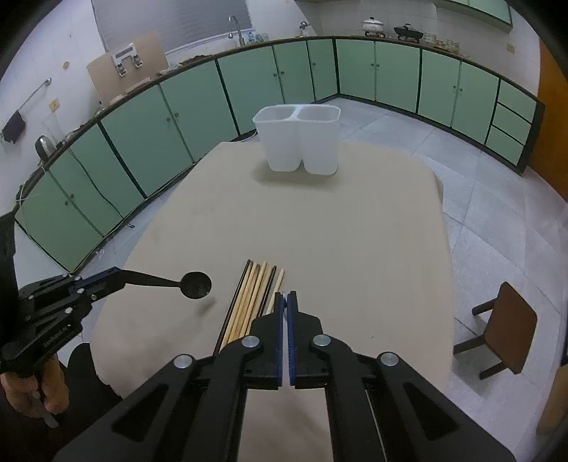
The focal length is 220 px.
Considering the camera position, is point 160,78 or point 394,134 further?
point 394,134

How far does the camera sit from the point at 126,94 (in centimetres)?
84.8

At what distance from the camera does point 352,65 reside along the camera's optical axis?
5.304 feet

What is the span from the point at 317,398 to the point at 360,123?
1.92 meters

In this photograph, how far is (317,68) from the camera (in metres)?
1.63

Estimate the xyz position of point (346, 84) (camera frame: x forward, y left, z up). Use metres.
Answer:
(1.863, -0.683, 1.733)

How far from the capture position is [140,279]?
17.7cm

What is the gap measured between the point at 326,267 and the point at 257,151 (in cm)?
35.4

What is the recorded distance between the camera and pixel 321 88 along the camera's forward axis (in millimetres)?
1822

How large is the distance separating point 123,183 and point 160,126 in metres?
0.45

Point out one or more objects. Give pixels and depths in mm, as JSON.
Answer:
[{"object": "table", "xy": [355, 231], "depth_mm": 319}, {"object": "chopsticks", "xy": [254, 299], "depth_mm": 279}, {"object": "black spoon", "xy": [194, 284], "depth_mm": 236}]

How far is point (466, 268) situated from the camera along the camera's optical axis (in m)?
0.72

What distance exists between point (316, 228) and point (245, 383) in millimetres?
289

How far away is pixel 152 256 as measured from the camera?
360 millimetres

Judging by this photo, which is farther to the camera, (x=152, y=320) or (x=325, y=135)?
(x=325, y=135)

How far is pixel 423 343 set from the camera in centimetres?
20.6

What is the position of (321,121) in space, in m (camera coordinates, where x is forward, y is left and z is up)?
(0.301, -0.058, 0.188)

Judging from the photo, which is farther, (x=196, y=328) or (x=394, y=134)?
(x=394, y=134)
